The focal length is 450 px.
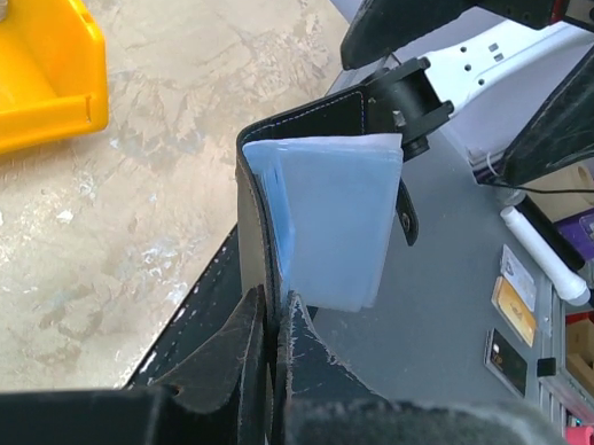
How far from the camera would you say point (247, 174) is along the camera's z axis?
0.15m

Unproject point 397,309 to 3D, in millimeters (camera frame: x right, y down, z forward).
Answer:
(114, 99, 508)

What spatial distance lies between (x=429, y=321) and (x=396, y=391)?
0.11m

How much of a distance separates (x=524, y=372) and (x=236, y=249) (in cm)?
47.4

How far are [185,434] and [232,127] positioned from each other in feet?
1.41

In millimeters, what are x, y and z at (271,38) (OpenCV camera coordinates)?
(-31, -224, 543)

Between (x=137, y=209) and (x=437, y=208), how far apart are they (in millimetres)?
433

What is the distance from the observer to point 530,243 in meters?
0.76

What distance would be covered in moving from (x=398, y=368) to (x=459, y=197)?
1.071 ft

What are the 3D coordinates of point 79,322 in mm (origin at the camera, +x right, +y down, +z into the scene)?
(-149, 69, 304)

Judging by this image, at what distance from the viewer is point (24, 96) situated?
329 mm

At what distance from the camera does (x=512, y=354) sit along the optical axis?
618mm

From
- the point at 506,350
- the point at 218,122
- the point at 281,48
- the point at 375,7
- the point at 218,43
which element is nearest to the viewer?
the point at 375,7

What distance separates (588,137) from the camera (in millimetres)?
135

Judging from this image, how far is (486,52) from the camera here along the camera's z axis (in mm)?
408

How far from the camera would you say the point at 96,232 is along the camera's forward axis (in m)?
0.33

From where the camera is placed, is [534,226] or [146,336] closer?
[146,336]

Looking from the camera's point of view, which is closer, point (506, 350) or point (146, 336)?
point (146, 336)

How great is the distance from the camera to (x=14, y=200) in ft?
1.00

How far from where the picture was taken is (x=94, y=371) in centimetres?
30.0

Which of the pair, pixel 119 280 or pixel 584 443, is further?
pixel 584 443

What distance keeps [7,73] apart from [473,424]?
393 mm

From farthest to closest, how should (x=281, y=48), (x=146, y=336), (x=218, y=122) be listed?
1. (x=281, y=48)
2. (x=218, y=122)
3. (x=146, y=336)
